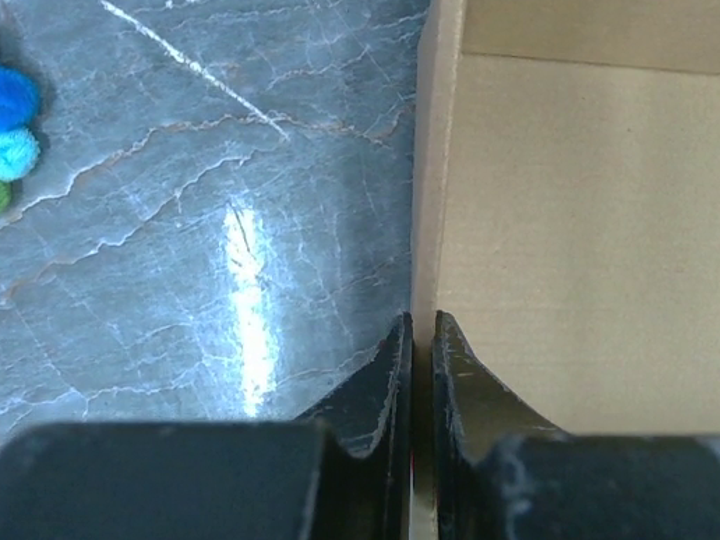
Operator: Is the corrugated brown paper box at (641, 187) sitting left or right of the fingertips?
Robot: right
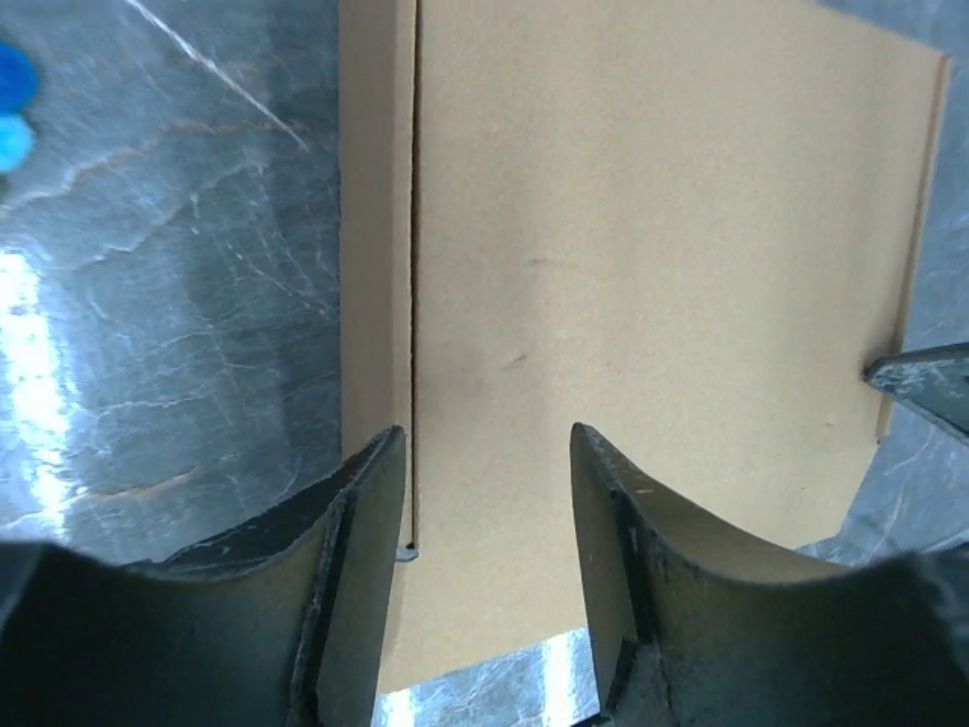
Operator: Is the cardboard at (633, 215) sitting left or right of the fingertips?
Robot: right
